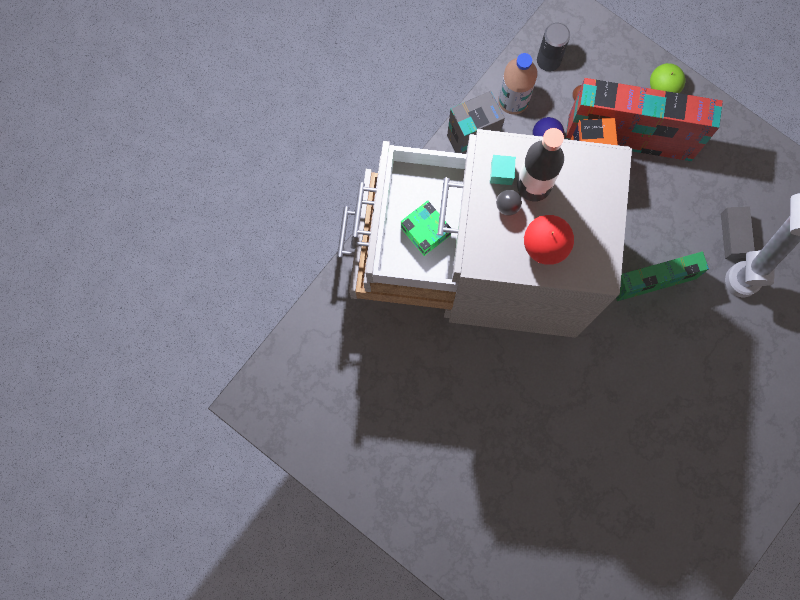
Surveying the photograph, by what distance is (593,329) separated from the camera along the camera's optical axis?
221.5 centimetres

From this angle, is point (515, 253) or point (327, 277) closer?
point (515, 253)

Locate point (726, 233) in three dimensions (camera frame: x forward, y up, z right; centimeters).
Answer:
(222.9, 13.8, 67.6)

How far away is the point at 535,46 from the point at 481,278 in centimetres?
76.6

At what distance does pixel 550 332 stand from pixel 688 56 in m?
1.500

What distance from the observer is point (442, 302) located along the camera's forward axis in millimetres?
2071

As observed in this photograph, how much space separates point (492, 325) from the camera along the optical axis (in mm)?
2191

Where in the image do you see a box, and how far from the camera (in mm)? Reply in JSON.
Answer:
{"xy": [649, 117], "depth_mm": 2097}

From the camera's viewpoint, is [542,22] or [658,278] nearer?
[658,278]

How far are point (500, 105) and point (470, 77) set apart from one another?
1.025 meters

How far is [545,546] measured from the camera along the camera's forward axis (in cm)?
212.9

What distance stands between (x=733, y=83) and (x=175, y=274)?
178.4 cm

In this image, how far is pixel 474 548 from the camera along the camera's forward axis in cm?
212.8

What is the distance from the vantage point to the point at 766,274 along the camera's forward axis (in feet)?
6.836

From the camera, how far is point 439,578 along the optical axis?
211.7cm

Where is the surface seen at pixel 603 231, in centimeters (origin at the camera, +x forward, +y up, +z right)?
(180.8, 11.5, 34.2)

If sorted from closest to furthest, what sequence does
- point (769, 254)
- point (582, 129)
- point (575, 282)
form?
point (575, 282), point (769, 254), point (582, 129)

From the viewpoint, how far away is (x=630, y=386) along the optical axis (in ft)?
7.190

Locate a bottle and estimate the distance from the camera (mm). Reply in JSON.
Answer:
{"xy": [541, 166], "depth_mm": 1664}
